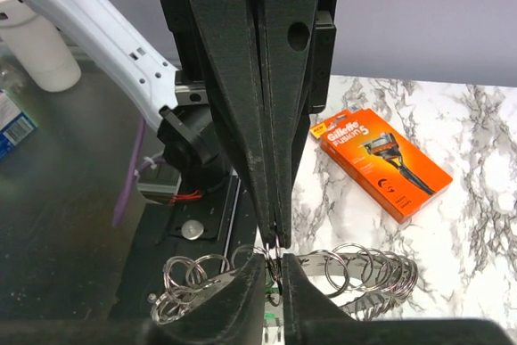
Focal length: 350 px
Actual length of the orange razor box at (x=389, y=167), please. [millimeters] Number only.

182

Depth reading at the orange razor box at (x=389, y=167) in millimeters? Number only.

504

